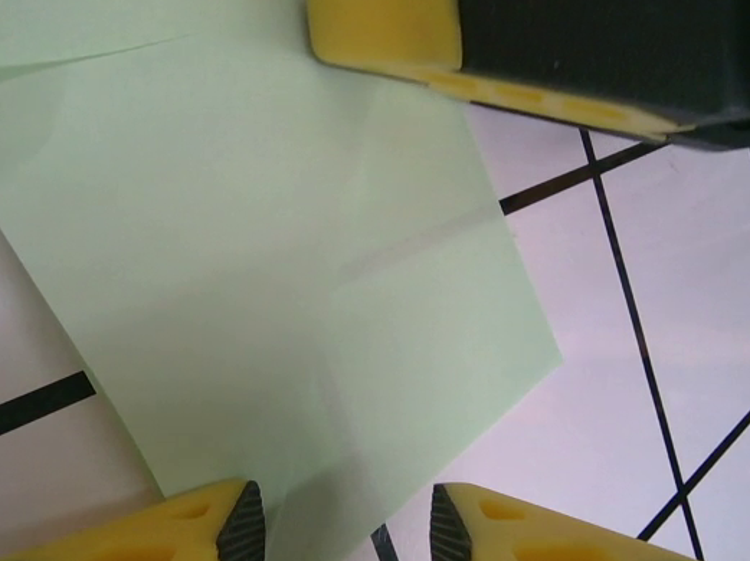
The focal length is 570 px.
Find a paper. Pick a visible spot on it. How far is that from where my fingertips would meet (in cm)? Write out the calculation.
Where the fingertips would meet: pixel (345, 508), depth ≈ 9.4 cm
Paper: pixel (290, 289), depth ≈ 10.3 cm
Ahead = object depth − fingertip depth = 10.3 − 9.4 = 0.9 cm
Right of the fingertips ≈ -1.0 cm
Down from the fingertips ≈ -3.6 cm
Straight-line distance = √(ahead² + right² + down²) = √(0.9² + (-1.0)² + (-3.6)²) = 3.8 cm
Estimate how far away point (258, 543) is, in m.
0.094
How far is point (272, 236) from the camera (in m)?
0.102
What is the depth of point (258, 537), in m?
0.094
